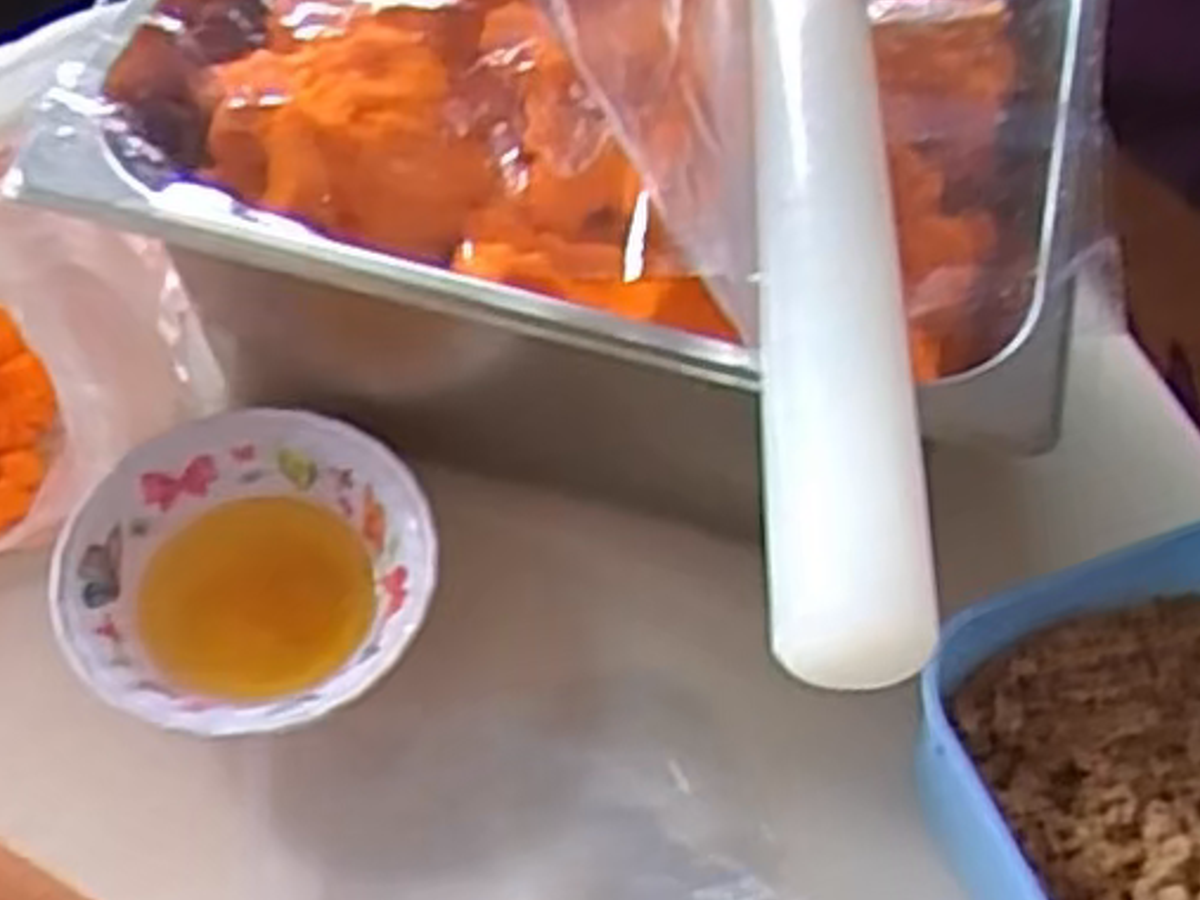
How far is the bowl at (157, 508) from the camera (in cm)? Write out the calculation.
Opposite edges: (49, 571), (437, 571)
Real size ≈ 13.5 cm
Size in pixels = 437 - 49 = 388 px
Focal length ≈ 1440 px
Depth = focal length · real size / size in pixels = 1440 · 13.5 / 388 = 50.1 cm
